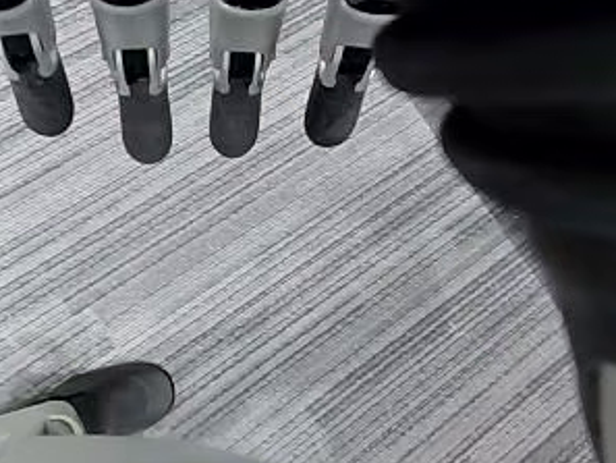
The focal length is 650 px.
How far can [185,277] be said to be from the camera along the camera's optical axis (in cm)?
56.3

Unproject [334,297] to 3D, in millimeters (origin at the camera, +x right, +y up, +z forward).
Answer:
(22, -60, 603)

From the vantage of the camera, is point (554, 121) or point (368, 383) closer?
point (554, 121)

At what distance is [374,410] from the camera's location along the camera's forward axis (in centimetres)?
59.6

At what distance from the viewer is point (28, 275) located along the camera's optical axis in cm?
51.7

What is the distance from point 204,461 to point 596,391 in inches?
3.28

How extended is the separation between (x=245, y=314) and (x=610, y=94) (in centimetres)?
52.6

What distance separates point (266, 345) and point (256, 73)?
432mm

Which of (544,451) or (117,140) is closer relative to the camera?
(117,140)

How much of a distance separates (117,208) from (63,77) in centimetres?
41.3

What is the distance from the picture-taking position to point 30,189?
20.70 inches

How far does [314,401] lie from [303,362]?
35mm

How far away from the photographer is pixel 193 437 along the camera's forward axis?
21.45 inches

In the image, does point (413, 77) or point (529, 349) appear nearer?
point (413, 77)

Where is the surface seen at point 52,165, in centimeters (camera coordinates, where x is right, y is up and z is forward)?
(-22.1, 5.8, 53.6)

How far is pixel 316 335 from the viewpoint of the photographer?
59.2 cm

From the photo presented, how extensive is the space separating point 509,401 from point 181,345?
0.996 feet

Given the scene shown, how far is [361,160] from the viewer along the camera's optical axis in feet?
2.080

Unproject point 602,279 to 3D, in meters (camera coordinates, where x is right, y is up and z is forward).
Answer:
(0.031, -0.005, 0.077)

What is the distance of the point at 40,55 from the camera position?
137 millimetres

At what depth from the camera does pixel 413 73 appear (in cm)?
7.3

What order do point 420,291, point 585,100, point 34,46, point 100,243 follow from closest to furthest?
point 585,100 < point 34,46 < point 100,243 < point 420,291

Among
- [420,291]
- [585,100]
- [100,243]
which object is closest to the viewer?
[585,100]
